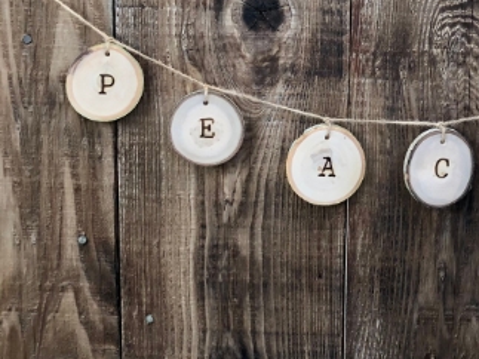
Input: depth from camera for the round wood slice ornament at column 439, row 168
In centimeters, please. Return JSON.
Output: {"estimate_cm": 89.8}
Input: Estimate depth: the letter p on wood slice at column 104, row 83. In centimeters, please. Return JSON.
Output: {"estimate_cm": 88.3}
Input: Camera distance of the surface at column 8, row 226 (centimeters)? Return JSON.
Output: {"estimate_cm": 90.8}
